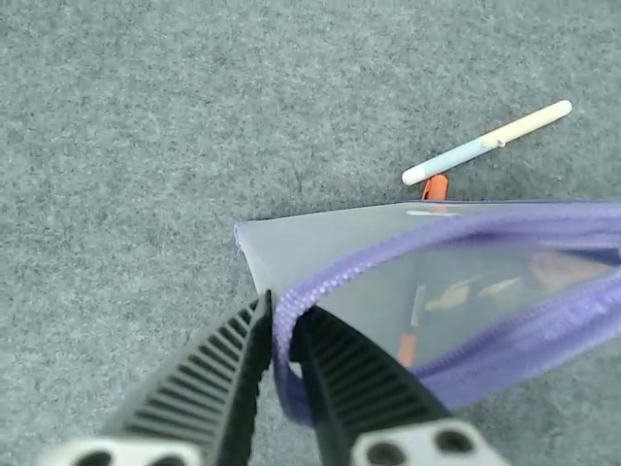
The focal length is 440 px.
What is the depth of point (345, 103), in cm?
33.3
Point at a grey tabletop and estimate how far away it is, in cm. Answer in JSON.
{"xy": [146, 117], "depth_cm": 32.5}
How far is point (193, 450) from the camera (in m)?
0.073
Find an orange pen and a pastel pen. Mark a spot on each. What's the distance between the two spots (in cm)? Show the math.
Orange pen: at (437, 187), depth ~ 31.1 cm
Pastel pen: at (485, 146), depth ~ 31.8 cm
Difference in the image plane ~ 4.8 cm
Depth difference = 31.8 - 31.1 = 0.7 cm
Distance = sqrt(difference in the image plane**2 + depth difference**2) = sqrt(4.8**2 + 0.7**2) = 4.9 cm
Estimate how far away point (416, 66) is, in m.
0.341
